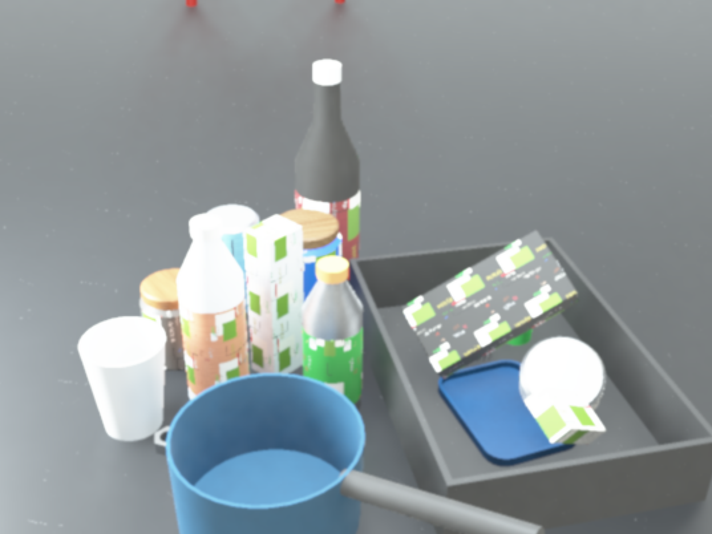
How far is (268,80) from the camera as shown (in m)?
1.818

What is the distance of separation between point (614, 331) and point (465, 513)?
375 millimetres

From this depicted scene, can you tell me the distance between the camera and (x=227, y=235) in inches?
40.82

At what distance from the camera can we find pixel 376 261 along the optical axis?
42.34 inches

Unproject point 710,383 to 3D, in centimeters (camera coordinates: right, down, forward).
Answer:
(39.4, 12.9, 99.8)

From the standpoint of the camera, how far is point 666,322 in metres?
1.099

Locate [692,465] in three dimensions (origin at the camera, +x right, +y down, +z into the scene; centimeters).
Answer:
(30.6, 18.1, 81.7)

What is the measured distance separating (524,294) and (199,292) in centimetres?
33.6

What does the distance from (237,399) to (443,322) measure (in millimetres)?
241

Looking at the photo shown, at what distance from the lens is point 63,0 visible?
90.76 inches

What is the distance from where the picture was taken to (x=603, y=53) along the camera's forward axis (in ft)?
6.548

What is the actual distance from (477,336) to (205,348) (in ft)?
0.926

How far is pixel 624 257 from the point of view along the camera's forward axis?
1232 mm

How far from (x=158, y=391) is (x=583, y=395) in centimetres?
42.3

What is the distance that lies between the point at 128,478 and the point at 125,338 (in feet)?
0.468

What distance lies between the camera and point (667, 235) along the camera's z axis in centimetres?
128.5

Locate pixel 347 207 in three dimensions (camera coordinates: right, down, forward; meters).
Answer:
(-0.010, -0.069, 1.045)

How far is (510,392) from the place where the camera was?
0.971m
